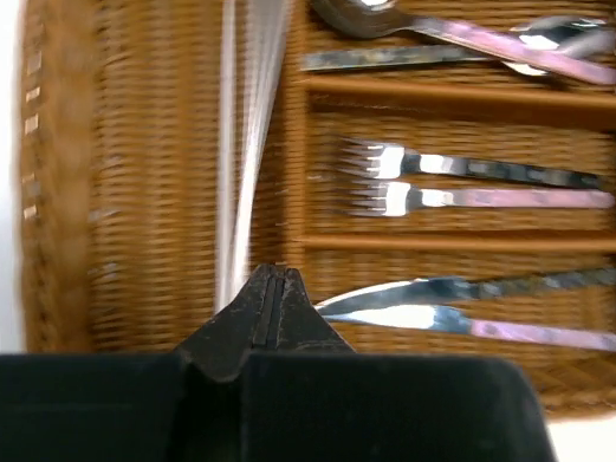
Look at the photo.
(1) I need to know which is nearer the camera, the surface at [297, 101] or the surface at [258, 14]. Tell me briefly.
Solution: Going with the surface at [297, 101].
